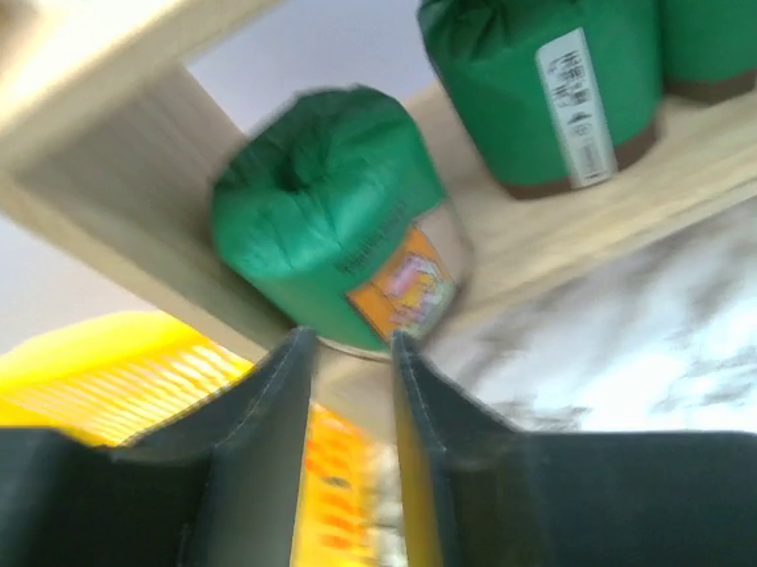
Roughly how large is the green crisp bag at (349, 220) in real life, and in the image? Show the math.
True size ≈ 13.1 cm
Edges: (262, 133), (442, 313)
Size in the image = sqrt((442 - 262)^2 + (313 - 133)^2) = 255 px
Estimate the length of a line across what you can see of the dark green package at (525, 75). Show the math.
True size ≈ 11.5 cm
Edges: (438, 75), (659, 75)
Size in the image = 659 - 438 = 221 px
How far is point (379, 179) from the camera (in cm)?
22.0
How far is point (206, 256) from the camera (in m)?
0.262
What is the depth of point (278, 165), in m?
0.245
